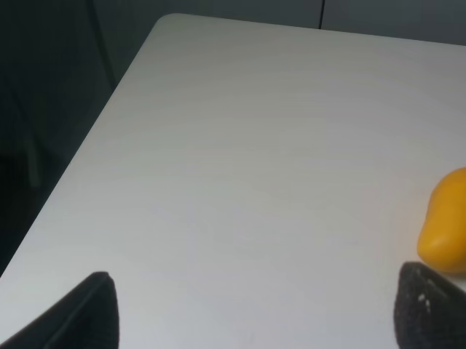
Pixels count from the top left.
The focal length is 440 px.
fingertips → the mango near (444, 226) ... 26 cm
